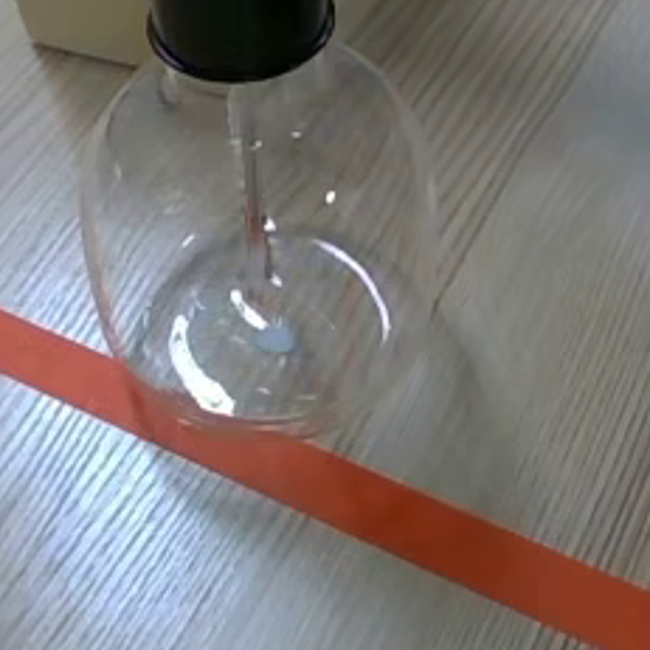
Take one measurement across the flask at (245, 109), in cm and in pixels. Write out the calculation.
Real span ≈ 7.3 cm
Endpoints: (108, 109), (406, 109)
Span in the image = 406 − 108 = 298 px
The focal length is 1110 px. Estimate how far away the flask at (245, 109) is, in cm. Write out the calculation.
Depth = focal length × real span / span in the image = 1110 × 7.3 / 298 = 27.2 cm
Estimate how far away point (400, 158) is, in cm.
26.5
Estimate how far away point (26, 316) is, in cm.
35.0
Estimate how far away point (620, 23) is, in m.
0.385
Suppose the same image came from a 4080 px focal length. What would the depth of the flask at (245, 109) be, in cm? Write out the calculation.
Depth = focal length × real span / span in the image = 4080 × 7.3 / 298 = 99.9 cm
